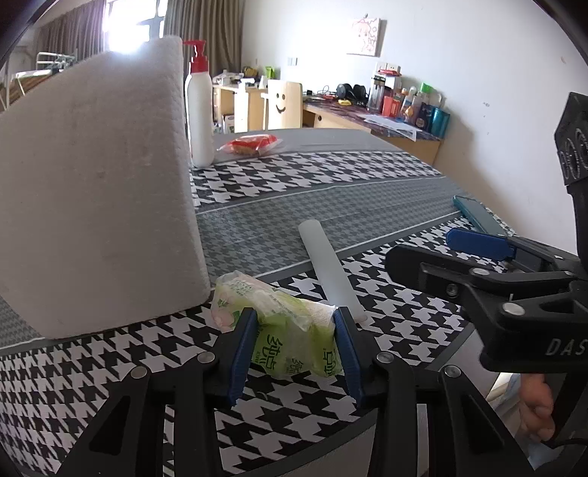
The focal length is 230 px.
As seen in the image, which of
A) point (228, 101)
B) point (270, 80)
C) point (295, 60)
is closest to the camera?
point (270, 80)

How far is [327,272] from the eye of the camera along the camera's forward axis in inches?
7.07

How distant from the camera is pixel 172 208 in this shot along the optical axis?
0.318 ft

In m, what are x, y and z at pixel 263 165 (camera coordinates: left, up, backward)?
(0.045, 0.110, -0.337)

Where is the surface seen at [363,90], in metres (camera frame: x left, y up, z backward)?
(-0.410, 0.884, -1.137)

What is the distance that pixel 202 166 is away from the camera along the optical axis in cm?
32.0

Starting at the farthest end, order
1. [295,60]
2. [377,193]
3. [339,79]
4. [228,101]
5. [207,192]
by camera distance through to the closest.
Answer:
[228,101] → [295,60] → [339,79] → [377,193] → [207,192]

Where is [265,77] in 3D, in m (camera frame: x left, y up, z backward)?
(0.232, 1.315, -1.555)

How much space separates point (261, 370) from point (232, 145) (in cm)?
35.1

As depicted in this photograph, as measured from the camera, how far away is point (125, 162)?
72 millimetres

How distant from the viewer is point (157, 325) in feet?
0.442

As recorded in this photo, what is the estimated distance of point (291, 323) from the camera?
11.1 cm

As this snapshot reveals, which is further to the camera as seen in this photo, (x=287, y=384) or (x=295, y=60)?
(x=295, y=60)

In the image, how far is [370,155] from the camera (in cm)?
43.7

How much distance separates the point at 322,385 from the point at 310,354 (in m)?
0.032

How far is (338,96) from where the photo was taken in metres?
1.194

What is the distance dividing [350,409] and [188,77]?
39.7 cm

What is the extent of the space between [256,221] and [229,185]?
0.085 m

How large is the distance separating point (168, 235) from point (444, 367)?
134mm

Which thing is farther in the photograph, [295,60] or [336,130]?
[295,60]

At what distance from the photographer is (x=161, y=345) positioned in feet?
0.410

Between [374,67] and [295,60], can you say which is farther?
[295,60]

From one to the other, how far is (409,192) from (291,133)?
0.295 m
